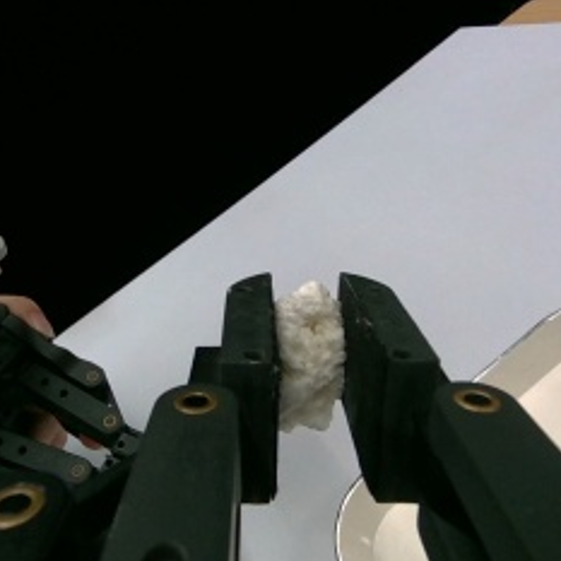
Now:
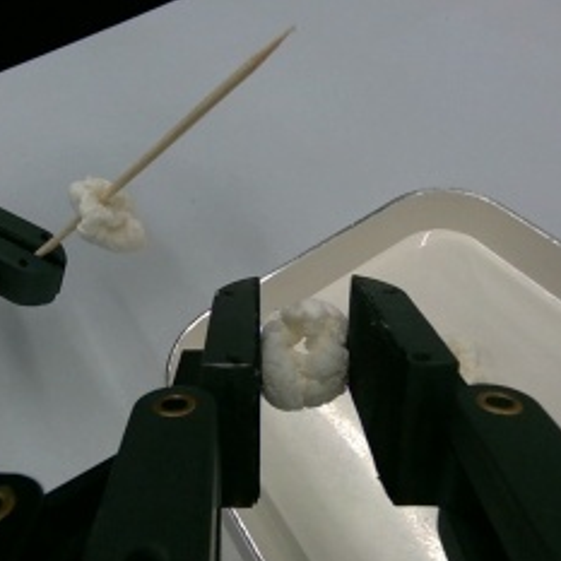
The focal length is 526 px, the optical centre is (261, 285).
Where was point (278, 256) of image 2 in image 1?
hidden
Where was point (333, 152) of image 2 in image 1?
[466, 272]
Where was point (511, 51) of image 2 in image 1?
out of view
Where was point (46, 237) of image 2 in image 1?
hidden
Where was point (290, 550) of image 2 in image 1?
out of view
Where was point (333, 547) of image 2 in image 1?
out of view
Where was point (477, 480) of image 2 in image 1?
on the gripper
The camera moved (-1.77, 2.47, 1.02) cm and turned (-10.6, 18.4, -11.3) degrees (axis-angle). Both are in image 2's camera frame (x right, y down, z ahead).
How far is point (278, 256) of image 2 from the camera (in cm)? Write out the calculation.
In image 1: hidden, so can't triangulate
Depth by eye ≈ 24.1 cm
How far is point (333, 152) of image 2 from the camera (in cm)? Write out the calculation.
In image 1: (466, 272)
Lens distortion: small
Without the rotation = (466, 272) rotated by (10.6, -18.4, 11.3) degrees = (298, 200)
Disparity in y = 200 - 152 = 48 px
Pixels from centre = 200 - 285 = -85 px
Depth = (focal length × move down - pixels from centre × move ahead) / disparity = (526 × 2.47 - (-85) × 1.02) / 48 = (1299.22 - (-86.7)) / 48 = 1385.92 / 48 = 28.9 cm
